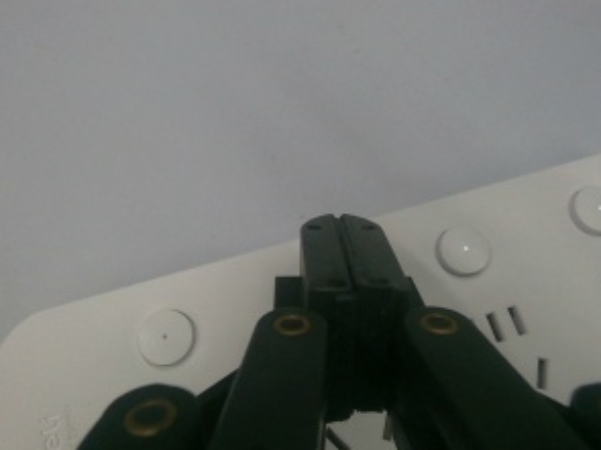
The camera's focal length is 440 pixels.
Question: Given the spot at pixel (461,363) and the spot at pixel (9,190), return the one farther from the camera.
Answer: spot at pixel (9,190)

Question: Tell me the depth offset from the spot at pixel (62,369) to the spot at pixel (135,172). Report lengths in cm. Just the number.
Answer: 5.3

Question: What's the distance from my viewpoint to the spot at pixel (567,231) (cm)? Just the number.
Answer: 12.8

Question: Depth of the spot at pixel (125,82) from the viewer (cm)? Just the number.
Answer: 17.8

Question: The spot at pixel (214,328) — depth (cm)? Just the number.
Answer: 11.6

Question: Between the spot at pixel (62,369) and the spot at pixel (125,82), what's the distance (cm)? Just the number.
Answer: 11.7

